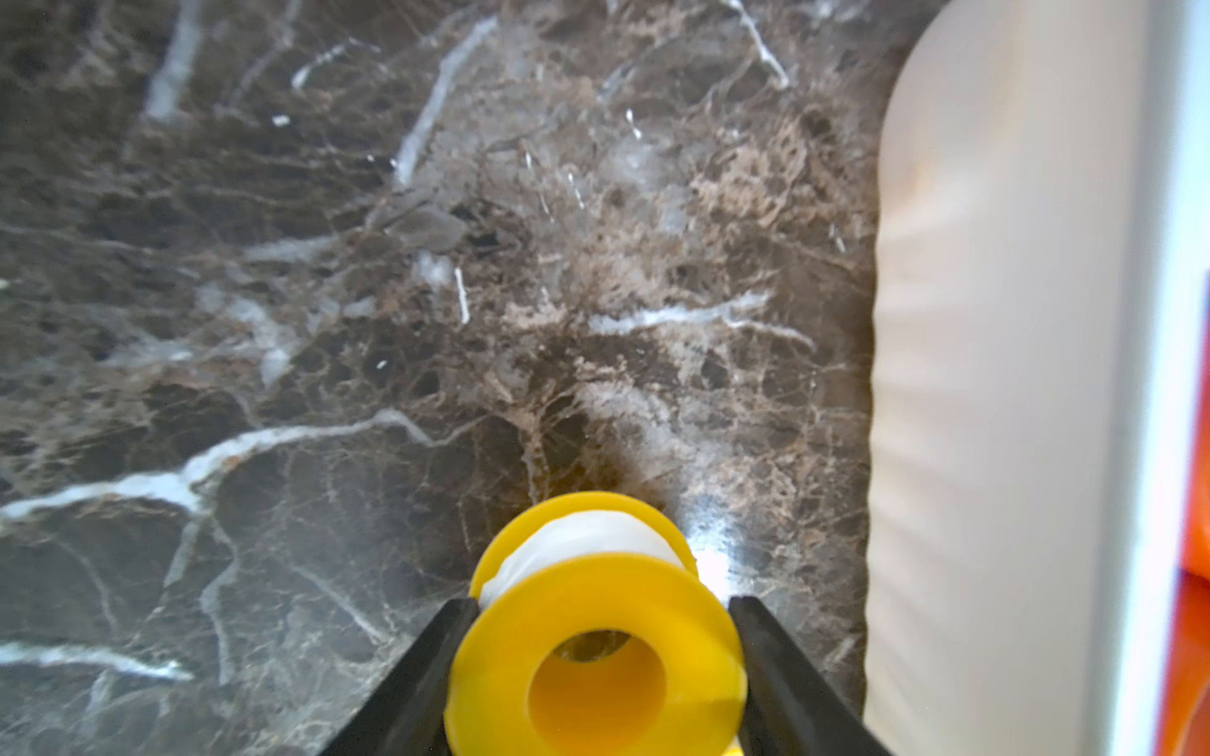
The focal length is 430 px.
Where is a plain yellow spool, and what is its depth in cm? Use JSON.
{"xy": [653, 699], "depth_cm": 8.4}
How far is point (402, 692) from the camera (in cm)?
6.8
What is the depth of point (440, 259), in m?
0.10
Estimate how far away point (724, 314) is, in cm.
11.1
